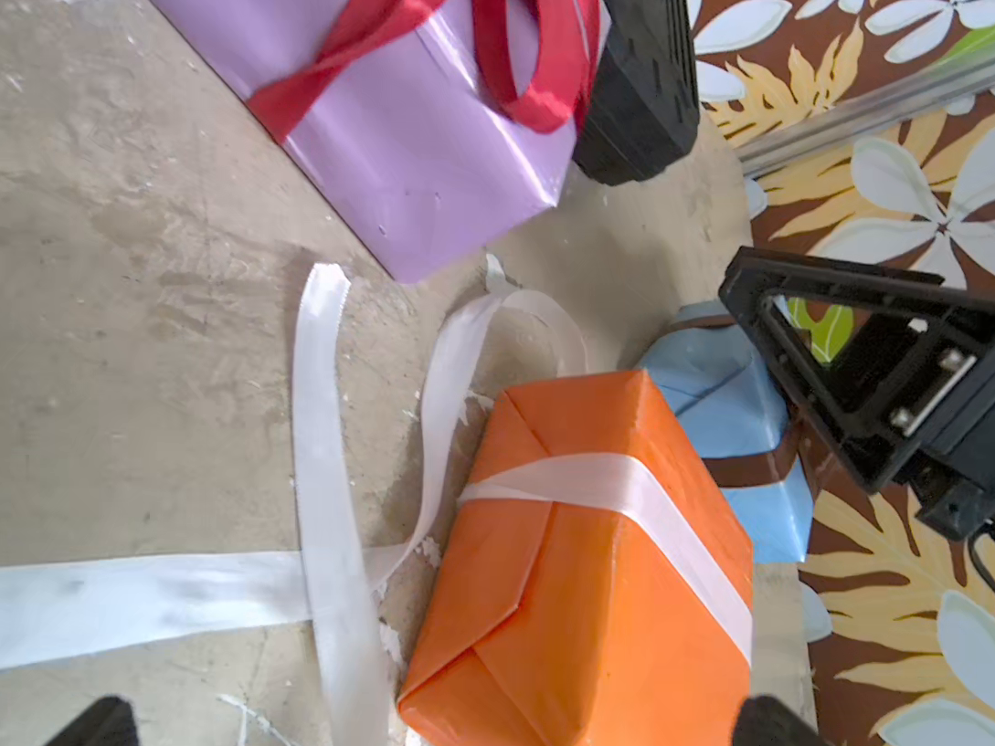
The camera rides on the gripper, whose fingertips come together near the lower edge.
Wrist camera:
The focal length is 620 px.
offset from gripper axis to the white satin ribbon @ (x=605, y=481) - 5.5 cm right and 3.6 cm down.
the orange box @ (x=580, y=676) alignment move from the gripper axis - 3.9 cm right and 6.3 cm down.
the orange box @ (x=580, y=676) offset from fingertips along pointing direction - 6.2 cm.
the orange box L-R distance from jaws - 3.9 cm right.
